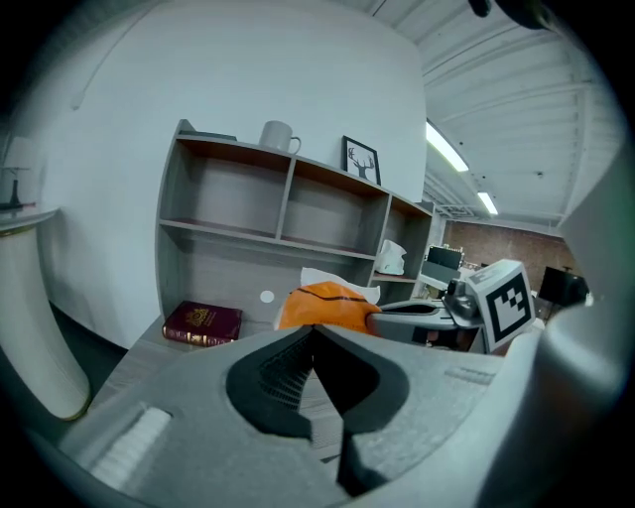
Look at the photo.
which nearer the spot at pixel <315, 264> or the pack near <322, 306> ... the pack near <322, 306>
